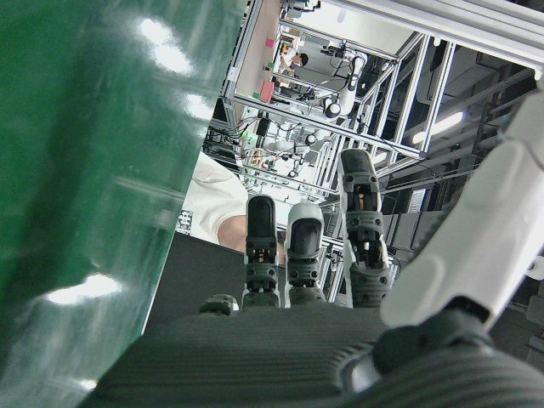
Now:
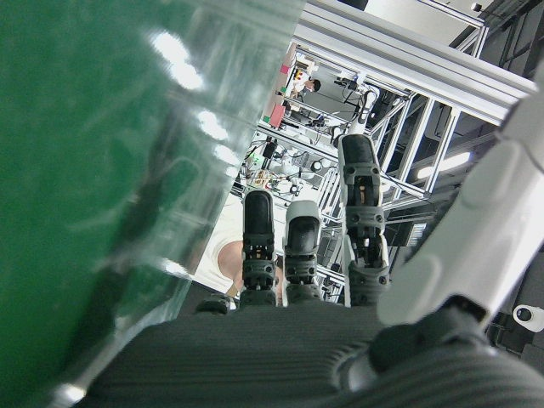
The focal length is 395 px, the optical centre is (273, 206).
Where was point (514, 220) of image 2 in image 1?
moved
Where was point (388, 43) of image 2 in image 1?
out of view
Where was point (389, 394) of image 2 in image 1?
on the gripper
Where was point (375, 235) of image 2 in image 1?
moved
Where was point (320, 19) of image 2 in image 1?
out of view
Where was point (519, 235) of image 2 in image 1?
moved
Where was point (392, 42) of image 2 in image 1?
out of view
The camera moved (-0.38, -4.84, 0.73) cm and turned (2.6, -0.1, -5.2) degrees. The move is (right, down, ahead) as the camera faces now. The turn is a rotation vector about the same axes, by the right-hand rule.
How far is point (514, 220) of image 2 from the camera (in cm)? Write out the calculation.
Match in image 1: it moved, so can't triangulate
Depth by eye ≈ 8.1 cm
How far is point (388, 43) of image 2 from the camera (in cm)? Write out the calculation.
Match in image 1: out of view, so can't triangulate
Depth by eye ≈ 50.3 cm
